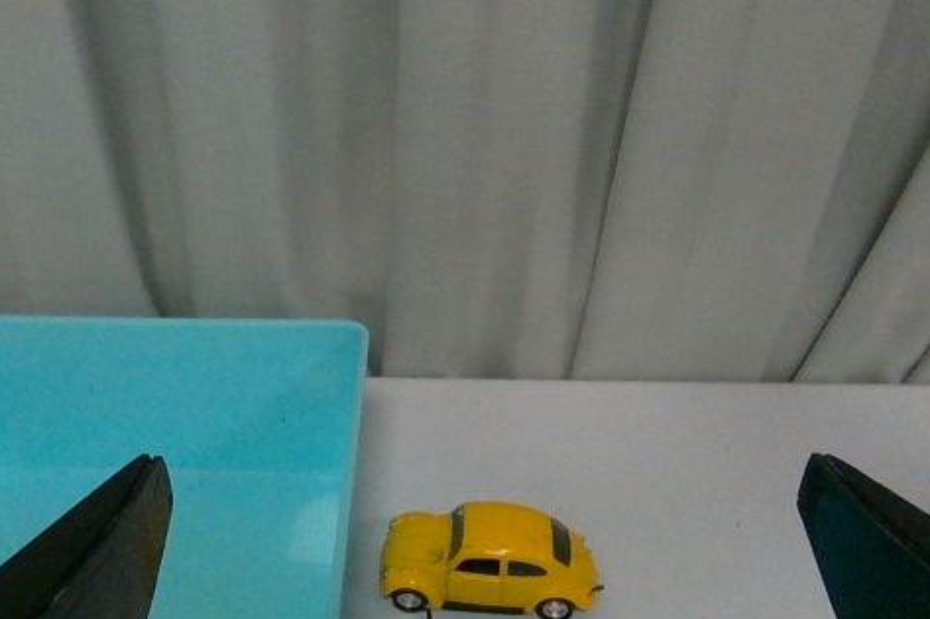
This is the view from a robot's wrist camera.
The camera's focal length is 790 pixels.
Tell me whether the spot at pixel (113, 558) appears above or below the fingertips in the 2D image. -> below
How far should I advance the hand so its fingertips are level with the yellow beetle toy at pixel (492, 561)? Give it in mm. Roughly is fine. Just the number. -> 176
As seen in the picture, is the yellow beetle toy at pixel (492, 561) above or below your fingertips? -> below
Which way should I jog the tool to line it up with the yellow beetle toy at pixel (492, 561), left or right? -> right
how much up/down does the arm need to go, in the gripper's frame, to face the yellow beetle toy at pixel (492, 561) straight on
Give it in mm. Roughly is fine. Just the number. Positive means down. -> +219
